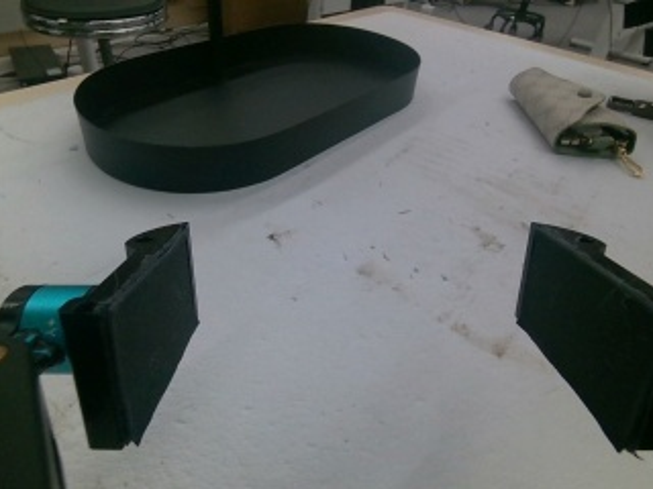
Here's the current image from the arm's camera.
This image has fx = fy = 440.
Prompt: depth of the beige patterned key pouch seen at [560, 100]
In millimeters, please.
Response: Estimated at 335 millimeters.

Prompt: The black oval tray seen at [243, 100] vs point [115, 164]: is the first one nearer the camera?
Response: no

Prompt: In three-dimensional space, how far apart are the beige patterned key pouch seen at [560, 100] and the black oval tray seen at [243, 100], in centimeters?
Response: About 24.3 centimeters, straight-line.

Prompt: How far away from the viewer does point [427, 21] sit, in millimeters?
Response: That's 638 millimeters.

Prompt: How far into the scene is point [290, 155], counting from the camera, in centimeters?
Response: 27.3 centimeters or so.

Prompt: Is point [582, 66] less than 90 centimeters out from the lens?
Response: yes

